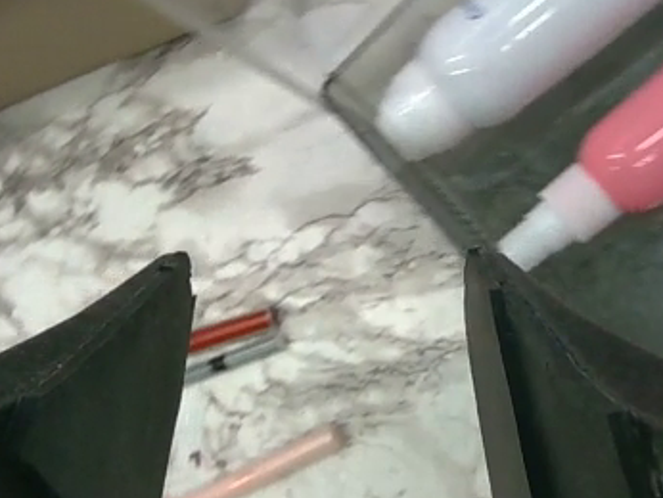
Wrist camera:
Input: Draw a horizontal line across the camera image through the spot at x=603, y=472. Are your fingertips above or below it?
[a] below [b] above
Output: b
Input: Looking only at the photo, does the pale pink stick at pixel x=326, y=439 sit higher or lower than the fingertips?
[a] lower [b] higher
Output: a
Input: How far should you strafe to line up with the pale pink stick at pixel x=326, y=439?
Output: Left by 1.2 centimetres
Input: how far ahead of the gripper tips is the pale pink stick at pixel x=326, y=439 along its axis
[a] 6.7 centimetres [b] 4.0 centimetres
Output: a
